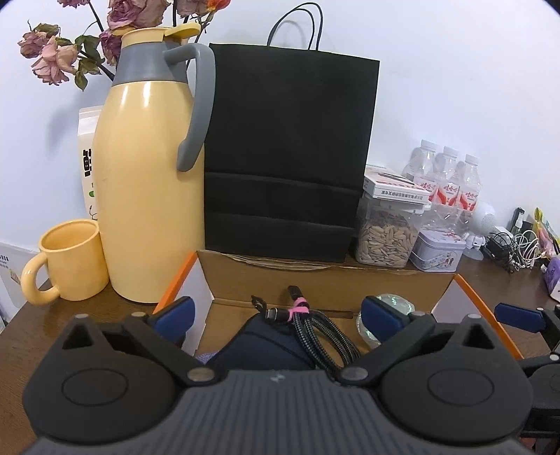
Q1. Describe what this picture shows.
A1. Dark gripper fingers are in front of an open cardboard box on a brown table, with a yellow jug of flowers, a yellow mug, a black paper bag, a clear container and water bottles around it.

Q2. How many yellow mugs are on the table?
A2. One

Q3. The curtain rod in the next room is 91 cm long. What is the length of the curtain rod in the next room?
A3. 91 cm

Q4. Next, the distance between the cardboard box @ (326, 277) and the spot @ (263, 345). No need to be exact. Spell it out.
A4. Thirteen centimetres

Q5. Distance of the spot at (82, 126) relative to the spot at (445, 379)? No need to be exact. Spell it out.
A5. Forty-three centimetres

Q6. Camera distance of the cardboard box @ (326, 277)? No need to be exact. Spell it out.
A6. Twenty-eight centimetres

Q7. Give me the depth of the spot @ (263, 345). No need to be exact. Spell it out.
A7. Eighteen centimetres

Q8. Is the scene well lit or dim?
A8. The scene is well lit, and the objects are easy to make out.

